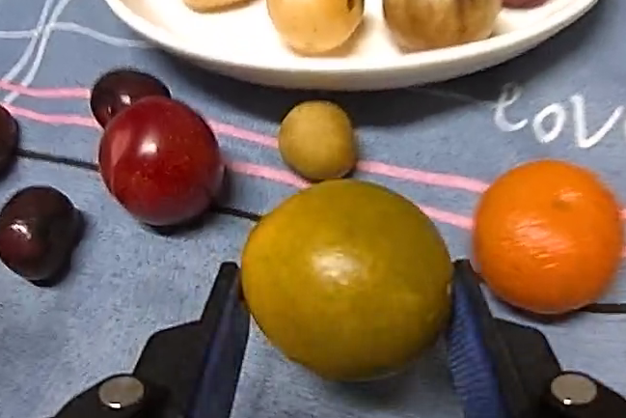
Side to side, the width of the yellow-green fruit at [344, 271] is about 0.037 meters.
